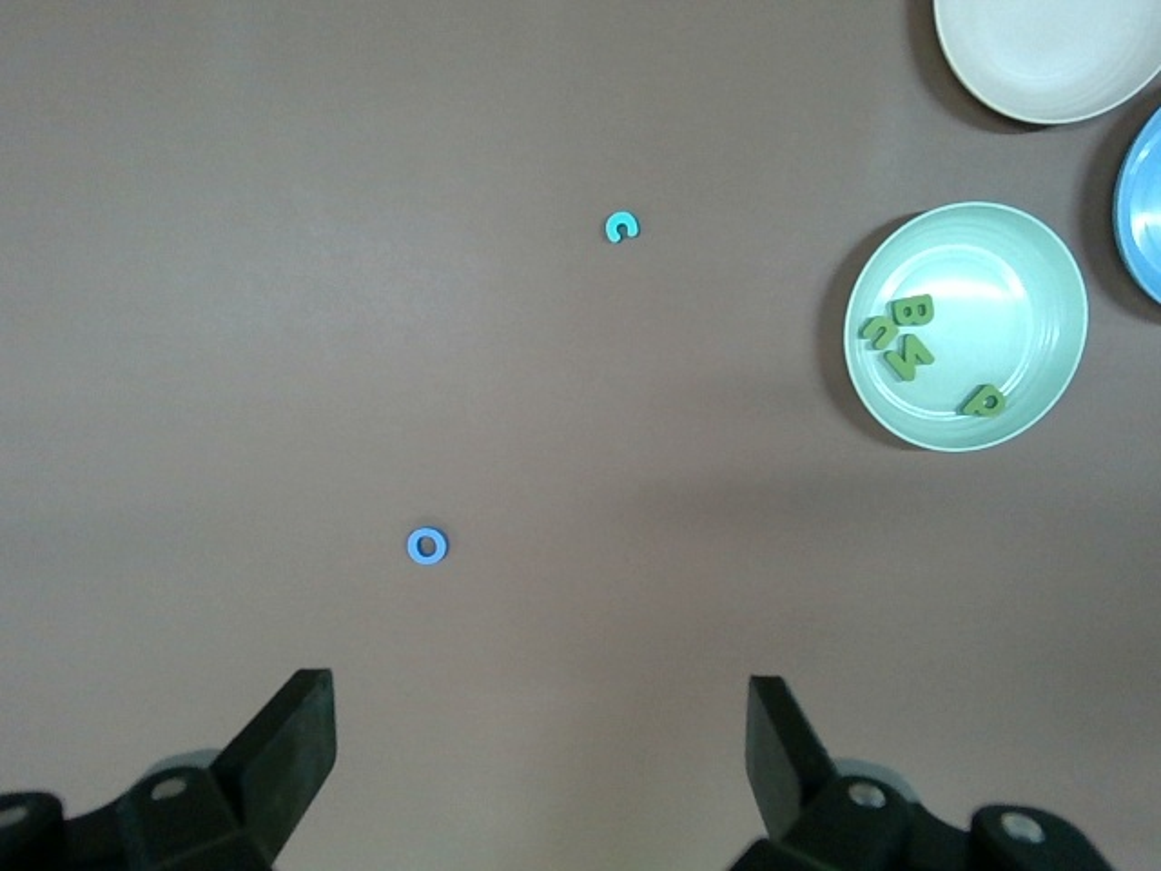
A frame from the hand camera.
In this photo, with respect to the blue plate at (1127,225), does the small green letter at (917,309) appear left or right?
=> Left
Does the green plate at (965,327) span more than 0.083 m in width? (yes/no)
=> Yes
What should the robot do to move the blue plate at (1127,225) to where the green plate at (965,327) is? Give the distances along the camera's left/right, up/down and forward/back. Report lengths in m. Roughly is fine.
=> 0.12 m to the left; 0.08 m down; 0.03 m forward
